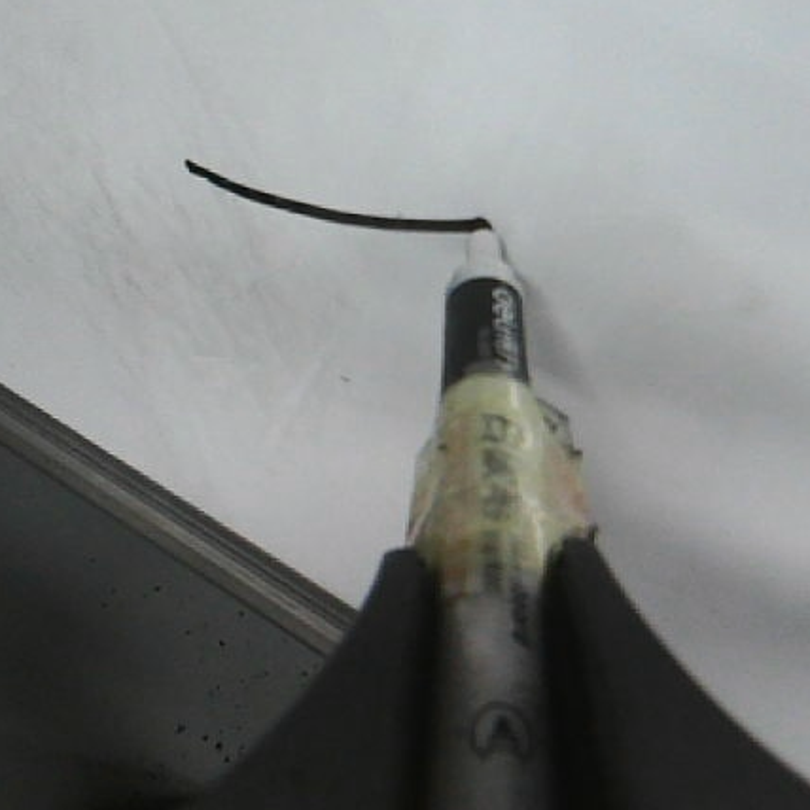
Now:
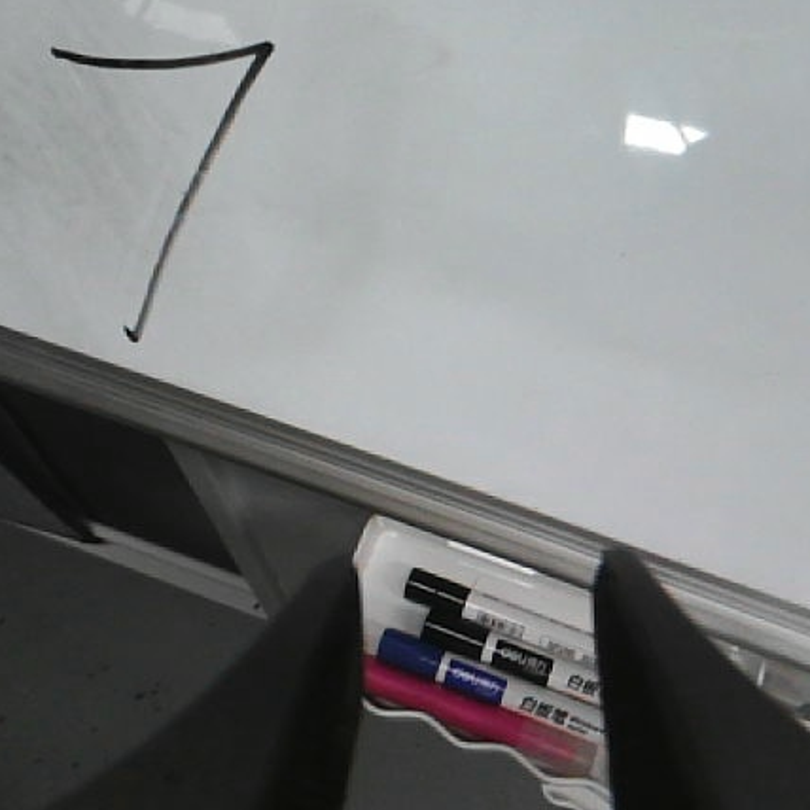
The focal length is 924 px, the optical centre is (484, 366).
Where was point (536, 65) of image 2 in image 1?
out of view
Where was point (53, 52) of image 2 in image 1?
[189, 165]
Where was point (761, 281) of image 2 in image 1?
out of view
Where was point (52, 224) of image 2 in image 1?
[179, 367]
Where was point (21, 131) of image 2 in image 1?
[146, 252]
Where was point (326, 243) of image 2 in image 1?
hidden
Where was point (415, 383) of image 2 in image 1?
hidden
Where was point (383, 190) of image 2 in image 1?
[625, 452]
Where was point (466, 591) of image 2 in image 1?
hidden
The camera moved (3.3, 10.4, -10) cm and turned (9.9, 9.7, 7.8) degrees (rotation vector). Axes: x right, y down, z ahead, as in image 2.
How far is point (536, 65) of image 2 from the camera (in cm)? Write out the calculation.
Match in image 1: out of view, so can't triangulate
Estimated depth ~ 26.7 cm
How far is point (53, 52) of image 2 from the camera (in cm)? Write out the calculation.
Match in image 1: (189, 165)
Lens distortion: small
Corrected for the turn = (189, 165) rotated by (-9.9, -9.7, -7.8) degrees = (-3, 374)
Shift in y = 374 - 52 = 322 px
Pixels from centre = 374 - 366 = 8 px
Depth = (focal length * move down - pixels from centre * move ahead) / shift = (924 * 10.4 - 8 * (-10)) / 322 = (9609.6 - (-80)) / 322 = 9689.6 / 322 = 30.1 cm
